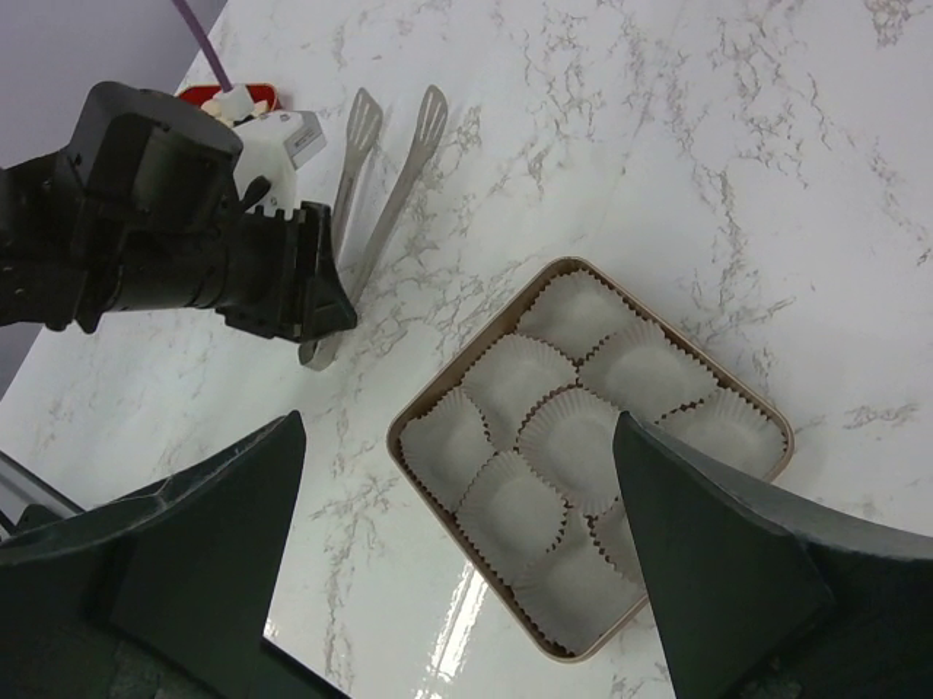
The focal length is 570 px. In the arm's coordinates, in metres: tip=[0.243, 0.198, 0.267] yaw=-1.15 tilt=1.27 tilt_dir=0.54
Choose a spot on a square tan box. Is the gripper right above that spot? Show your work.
Square tan box: pixel (391, 434)
Spot straight below the gripper: (596, 514)
Offset right in the picture ≈ -0.126 m
Offset up in the picture ≈ 0.055 m
Picture right, in the arm's axes = (cos(yaw), sin(yaw)) = (cos(-1.15), sin(-1.15)) = (0.408, -0.913)
Picture up, in the arm's axes = (-sin(yaw), cos(yaw)) = (0.913, 0.408)
Move = offset right * picture right + offset up * picture up = -0.126 * (0.408, -0.913) + 0.055 * (0.913, 0.408) = (-0.001, 0.137) m
Goal = tip + move = (0.243, 0.198) + (-0.001, 0.137) = (0.242, 0.335) m
Length of the move = sqrt((-0.001)^2 + 0.137^2) = 0.137 m
Lined up (within 0.02 m)? 0.137 >= 0.02, so no
